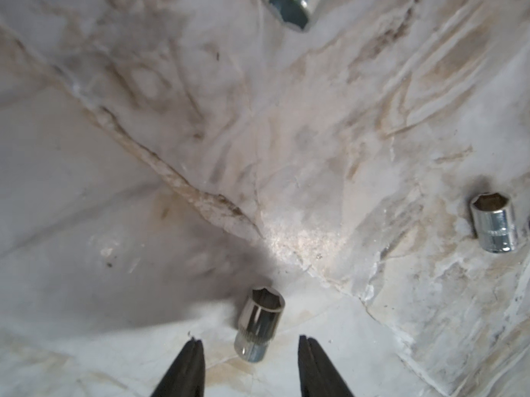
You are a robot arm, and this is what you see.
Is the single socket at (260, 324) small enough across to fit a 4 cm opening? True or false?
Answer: True.
